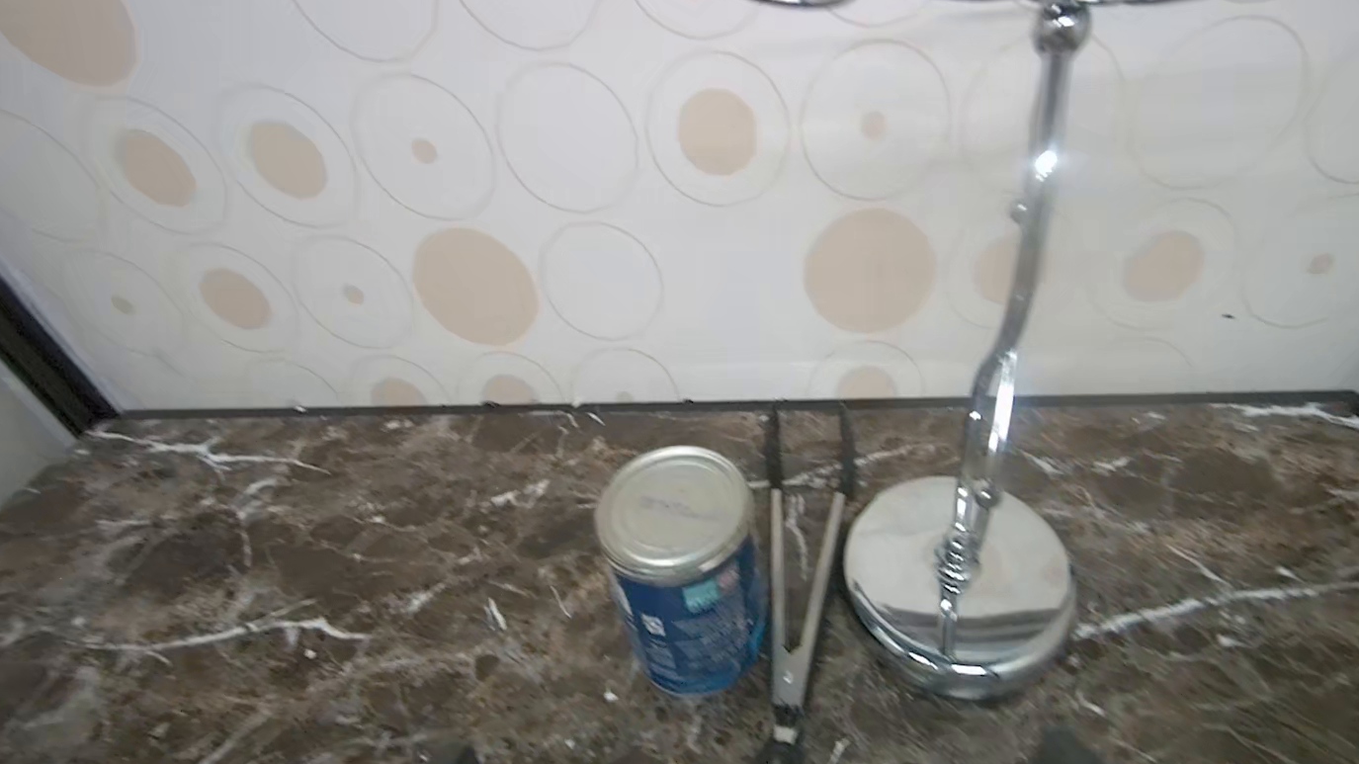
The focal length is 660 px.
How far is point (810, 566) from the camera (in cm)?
45.1
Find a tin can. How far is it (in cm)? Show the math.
Location: (676, 502)
Edges: (663, 448), (704, 694)
Apparent size = √((704 - 663)² + (694 - 448)²) = 249 px
Real size ≈ 13.5 cm
Distance from the camera = focal length · real size / apparent size = 660 · 13.5 / 249 = 35.8 cm
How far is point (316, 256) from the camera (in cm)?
56.4
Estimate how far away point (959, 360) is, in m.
0.581
